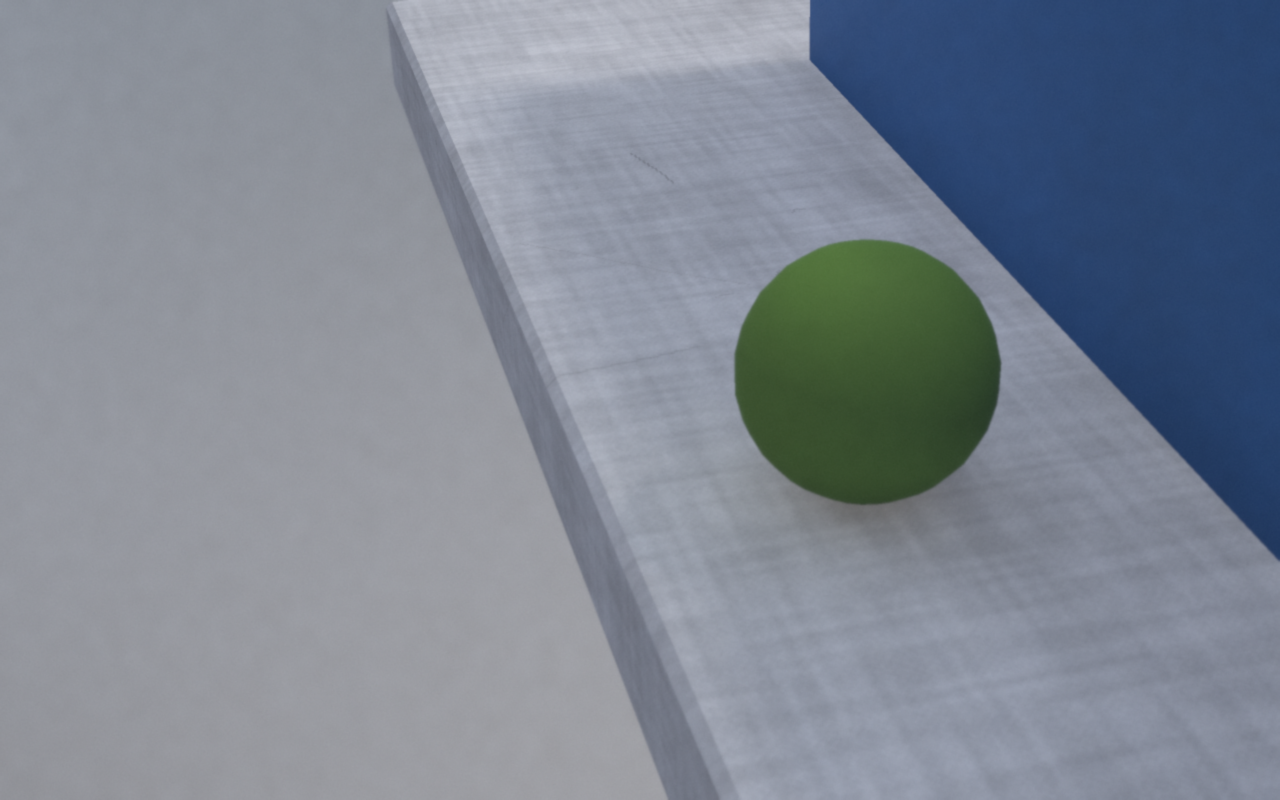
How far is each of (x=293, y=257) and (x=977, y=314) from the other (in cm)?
249.8

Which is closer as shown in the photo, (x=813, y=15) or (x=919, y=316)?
(x=919, y=316)

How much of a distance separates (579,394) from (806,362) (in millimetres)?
70

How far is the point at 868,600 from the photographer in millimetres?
261

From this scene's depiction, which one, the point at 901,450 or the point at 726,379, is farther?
the point at 726,379

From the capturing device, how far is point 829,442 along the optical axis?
26.3 centimetres

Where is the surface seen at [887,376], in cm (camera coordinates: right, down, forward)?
(3.7, -0.4, 25.8)

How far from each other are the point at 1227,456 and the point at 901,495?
0.054 metres

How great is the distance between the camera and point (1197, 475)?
289mm

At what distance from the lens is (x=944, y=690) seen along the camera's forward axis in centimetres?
24.2

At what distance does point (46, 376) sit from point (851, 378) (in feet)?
7.453

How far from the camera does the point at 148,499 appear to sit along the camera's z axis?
2.078m

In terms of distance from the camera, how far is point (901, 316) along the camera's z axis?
0.260 meters

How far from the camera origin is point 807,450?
0.266m

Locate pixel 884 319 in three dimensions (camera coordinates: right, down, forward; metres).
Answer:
(0.037, -0.012, 0.259)

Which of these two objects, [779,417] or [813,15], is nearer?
[779,417]

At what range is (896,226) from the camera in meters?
0.383
